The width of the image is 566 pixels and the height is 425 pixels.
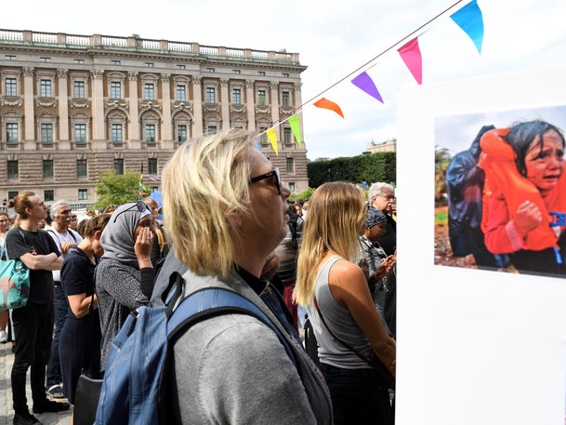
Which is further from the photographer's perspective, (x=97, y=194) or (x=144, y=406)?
(x=97, y=194)

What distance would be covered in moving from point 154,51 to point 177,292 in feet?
155

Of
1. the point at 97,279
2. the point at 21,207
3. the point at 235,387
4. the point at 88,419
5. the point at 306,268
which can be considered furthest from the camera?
the point at 21,207

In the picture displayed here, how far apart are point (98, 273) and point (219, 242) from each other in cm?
224

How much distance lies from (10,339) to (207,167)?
671 centimetres

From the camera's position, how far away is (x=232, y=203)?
1078 millimetres

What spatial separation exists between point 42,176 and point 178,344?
4526 centimetres

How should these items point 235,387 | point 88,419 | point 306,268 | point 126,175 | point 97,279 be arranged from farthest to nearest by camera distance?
point 126,175
point 97,279
point 306,268
point 88,419
point 235,387

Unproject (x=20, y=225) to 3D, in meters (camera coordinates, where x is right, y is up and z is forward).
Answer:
(-2.40, -0.12, 4.27)

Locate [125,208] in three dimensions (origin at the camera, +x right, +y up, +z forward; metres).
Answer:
(-1.05, 0.02, 3.14)

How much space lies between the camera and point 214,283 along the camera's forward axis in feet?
3.34

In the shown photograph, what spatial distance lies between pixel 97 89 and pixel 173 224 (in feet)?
150

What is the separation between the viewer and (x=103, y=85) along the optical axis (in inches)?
1676

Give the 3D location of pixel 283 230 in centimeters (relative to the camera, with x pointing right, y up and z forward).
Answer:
(0, -5, 122)

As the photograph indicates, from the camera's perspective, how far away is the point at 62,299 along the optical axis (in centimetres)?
452

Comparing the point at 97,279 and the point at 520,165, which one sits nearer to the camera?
the point at 520,165

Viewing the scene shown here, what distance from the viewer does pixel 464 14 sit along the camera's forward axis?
9.95 ft

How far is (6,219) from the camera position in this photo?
273 inches

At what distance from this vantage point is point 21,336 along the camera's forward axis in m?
3.87

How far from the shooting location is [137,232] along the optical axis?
3033 mm

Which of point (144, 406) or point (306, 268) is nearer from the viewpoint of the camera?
point (144, 406)

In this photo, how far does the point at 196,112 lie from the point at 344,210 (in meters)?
45.4

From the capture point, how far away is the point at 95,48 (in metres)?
41.8
